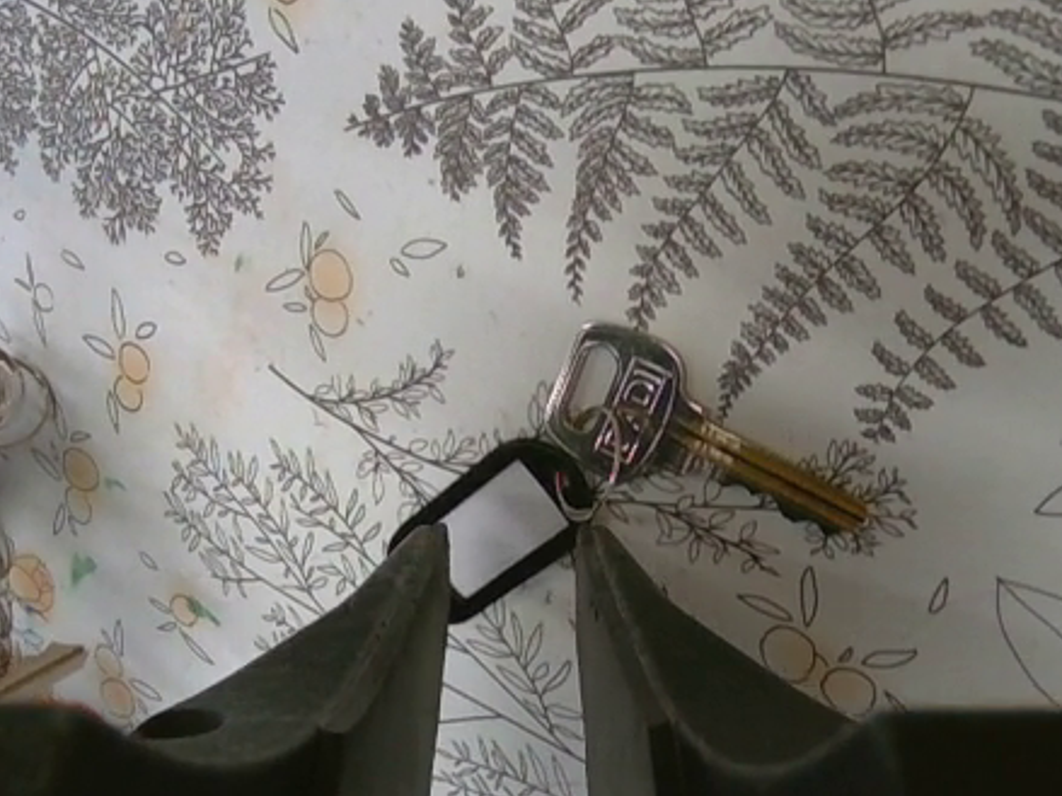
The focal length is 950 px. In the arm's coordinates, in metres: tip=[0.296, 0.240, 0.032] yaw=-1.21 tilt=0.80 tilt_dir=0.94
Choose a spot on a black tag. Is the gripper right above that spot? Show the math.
Black tag: pixel (509, 509)
Going straight down, the gripper lands at: (560, 515)
Error right in the picture ≈ -0.010 m
Error up in the picture ≈ -0.001 m
Picture right, in the arm's axes = (cos(yaw), sin(yaw)) = (cos(-1.21), sin(-1.21)) = (0.353, -0.936)
Picture up, in the arm's axes = (-sin(yaw), cos(yaw)) = (0.936, 0.353)
Move = error right × picture right + error up × picture up = -0.010 × (0.353, -0.936) + (-0.001) × (0.936, 0.353) = (-0.004, 0.009) m
Goal = tip + move = (0.296, 0.240) + (-0.004, 0.009) = (0.292, 0.249) m
Length of the move = √((-0.004)² + 0.009²) = 0.010 m
Lined up (within 0.02 m)? 0.010 < 0.02, so yes
